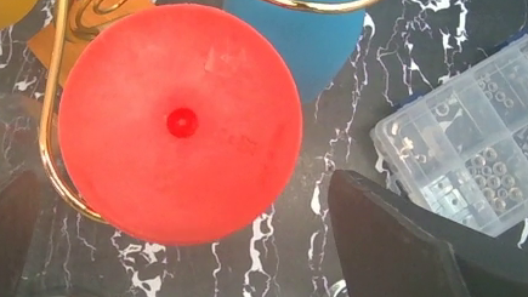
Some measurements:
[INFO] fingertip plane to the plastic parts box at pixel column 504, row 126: 20.8 centimeters
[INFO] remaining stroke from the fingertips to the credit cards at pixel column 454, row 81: No credit cards visible
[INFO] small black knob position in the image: No small black knob in this image
